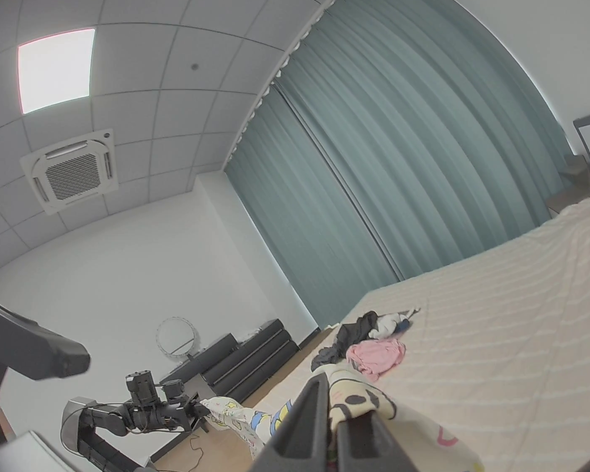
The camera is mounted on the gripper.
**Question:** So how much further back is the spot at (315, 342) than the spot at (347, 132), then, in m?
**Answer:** 0.87 m

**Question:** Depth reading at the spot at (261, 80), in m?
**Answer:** 2.20 m

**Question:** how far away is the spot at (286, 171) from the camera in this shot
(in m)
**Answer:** 2.50 m

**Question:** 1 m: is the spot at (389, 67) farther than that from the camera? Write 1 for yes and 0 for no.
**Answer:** 1

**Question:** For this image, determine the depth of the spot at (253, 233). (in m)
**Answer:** 3.19 m

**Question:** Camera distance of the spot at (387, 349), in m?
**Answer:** 0.79 m

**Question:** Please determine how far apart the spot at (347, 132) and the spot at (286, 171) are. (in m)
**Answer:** 0.88 m

